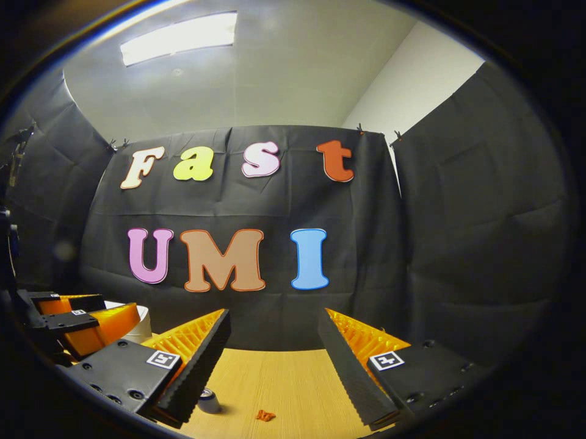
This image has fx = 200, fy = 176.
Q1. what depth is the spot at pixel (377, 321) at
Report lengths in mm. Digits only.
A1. 754

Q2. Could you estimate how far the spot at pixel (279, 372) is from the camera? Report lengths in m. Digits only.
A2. 0.514

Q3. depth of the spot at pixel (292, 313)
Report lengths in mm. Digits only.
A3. 754

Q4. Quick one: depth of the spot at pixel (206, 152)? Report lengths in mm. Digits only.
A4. 981

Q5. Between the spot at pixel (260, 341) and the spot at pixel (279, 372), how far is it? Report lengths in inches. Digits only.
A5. 8.5

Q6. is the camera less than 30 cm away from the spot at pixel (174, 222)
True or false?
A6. False.

